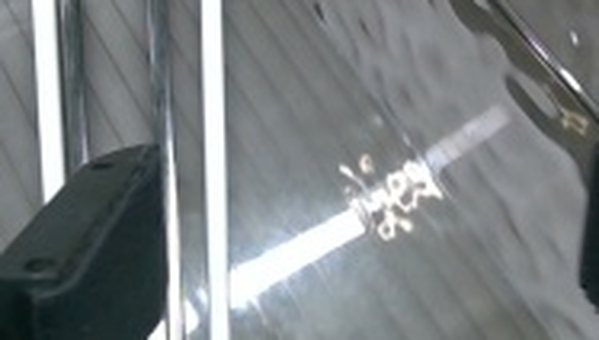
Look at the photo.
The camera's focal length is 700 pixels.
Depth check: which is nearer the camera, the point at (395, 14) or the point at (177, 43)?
the point at (395, 14)
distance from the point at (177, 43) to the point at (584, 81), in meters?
roughly 0.131 meters
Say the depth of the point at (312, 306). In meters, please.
roughly 0.198 meters
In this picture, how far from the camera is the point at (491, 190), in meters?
roughly 0.193 meters
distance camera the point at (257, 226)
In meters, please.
roughly 0.206 meters
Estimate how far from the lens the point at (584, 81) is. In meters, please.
roughly 0.213 meters
